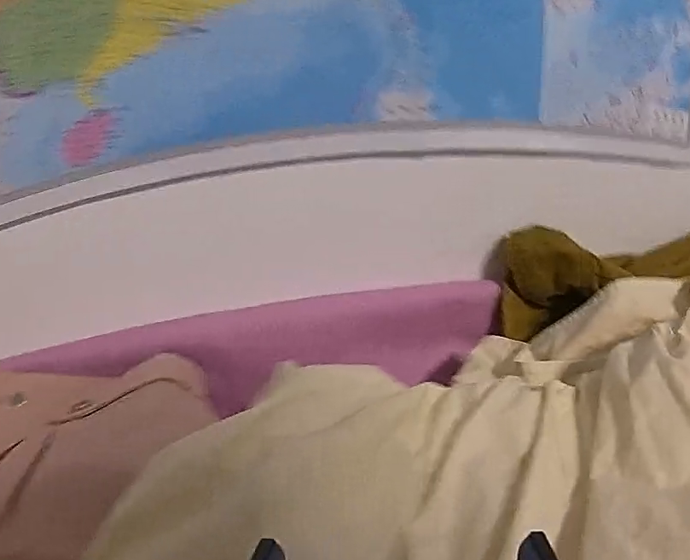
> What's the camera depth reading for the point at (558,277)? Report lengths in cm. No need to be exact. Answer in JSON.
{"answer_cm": 32}
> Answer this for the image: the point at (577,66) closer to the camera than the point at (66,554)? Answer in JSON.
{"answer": false}
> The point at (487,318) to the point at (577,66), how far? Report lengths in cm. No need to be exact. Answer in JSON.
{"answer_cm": 19}
